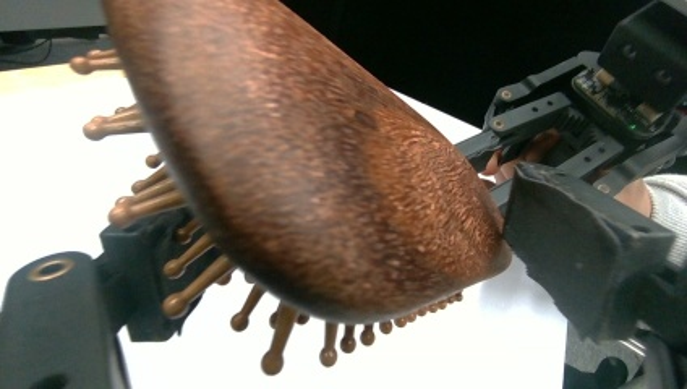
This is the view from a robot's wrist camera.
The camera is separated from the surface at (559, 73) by 19.3 centimeters.
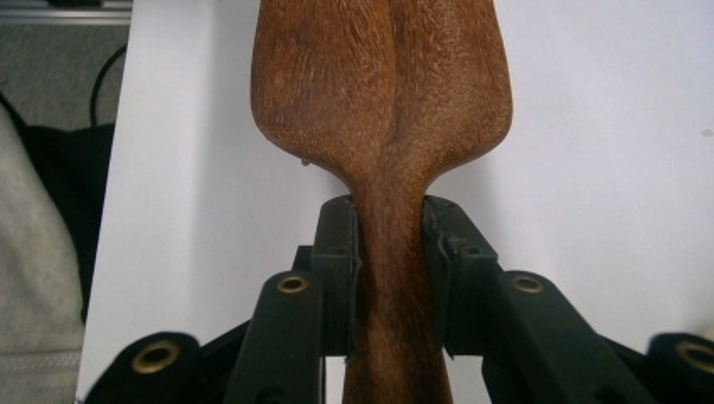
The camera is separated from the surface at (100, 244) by 16.9 centimeters.
